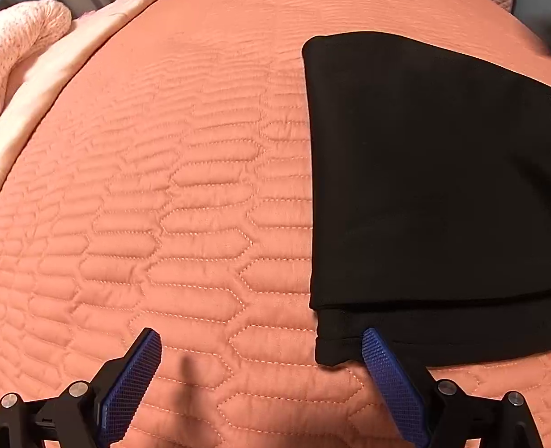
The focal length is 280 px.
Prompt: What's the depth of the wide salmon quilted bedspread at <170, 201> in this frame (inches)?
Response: 6.4

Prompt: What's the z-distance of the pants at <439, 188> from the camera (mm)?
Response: 128

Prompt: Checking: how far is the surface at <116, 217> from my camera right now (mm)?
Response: 165

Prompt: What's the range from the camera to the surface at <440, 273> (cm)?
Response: 10.9

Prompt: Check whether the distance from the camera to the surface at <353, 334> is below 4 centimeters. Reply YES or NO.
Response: NO.

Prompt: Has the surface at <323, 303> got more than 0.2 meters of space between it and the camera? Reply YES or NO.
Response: NO.

